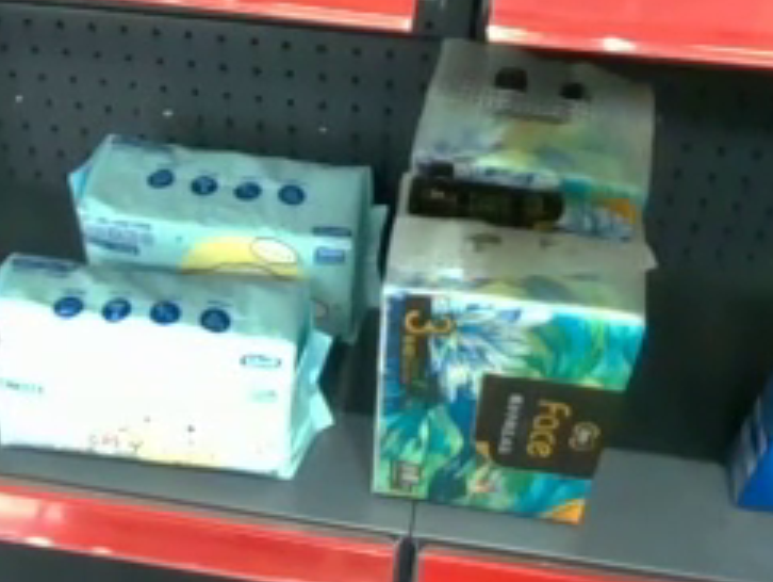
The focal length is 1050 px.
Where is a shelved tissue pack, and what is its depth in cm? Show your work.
Position in the image: (154, 369)
Endpoints: (151, 459), (168, 274)
Span in pixels = sqrt((168 - 151)^2 + (459 - 274)^2) = 186 px
True span: about 11.5 cm
Distance = focal length * true span / span in pixels = 1050 * 11.5 / 186 = 64.9 cm
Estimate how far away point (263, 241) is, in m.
0.68
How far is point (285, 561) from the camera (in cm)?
64.4
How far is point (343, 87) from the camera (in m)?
0.73
